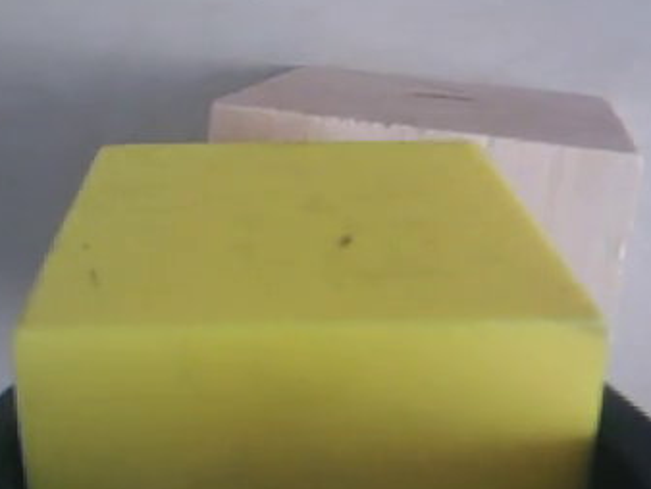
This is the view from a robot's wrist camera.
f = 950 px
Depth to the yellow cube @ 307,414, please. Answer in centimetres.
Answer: 9.0
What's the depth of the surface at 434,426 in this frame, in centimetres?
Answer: 9.2
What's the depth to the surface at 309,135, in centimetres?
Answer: 18.2
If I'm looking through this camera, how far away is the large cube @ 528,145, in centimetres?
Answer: 17.2
